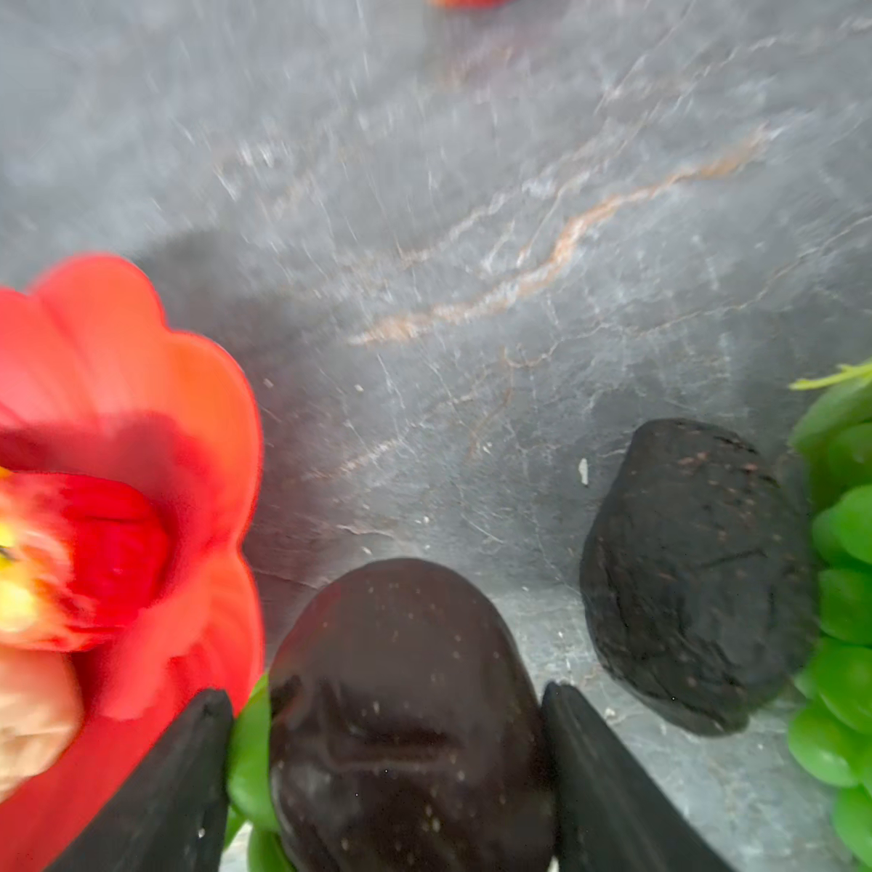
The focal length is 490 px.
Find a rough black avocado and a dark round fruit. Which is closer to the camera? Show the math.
Rough black avocado: at (697, 575), depth ≈ 11.8 cm
Dark round fruit: at (403, 709), depth ≈ 7.7 cm
Comparison: 7.7 < 11.8
Closer: dark round fruit
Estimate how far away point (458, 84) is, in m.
0.232
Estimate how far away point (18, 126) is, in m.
0.340
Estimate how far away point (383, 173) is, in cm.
23.6
